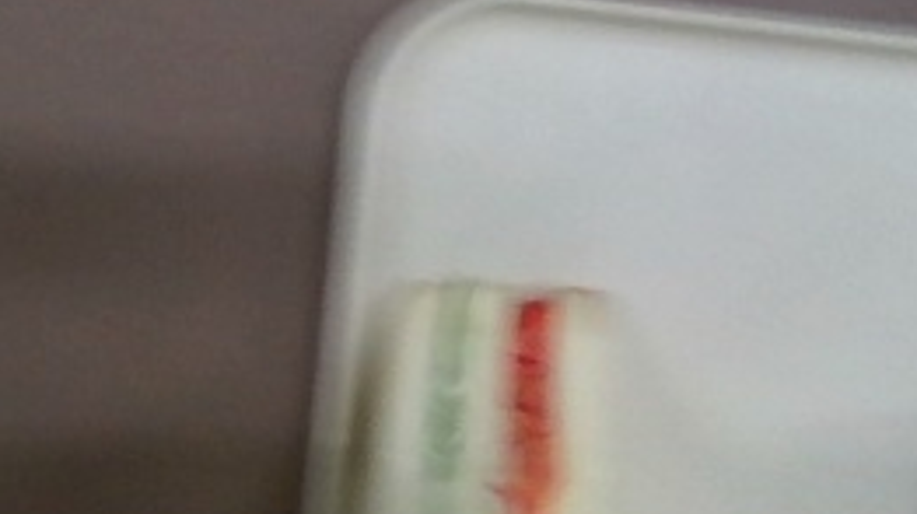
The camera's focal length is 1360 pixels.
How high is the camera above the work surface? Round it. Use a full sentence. The lens's height over the work surface is 34 cm.
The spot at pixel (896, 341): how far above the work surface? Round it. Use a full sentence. Measured up from the work surface, the spot at pixel (896, 341) is at 0 cm.
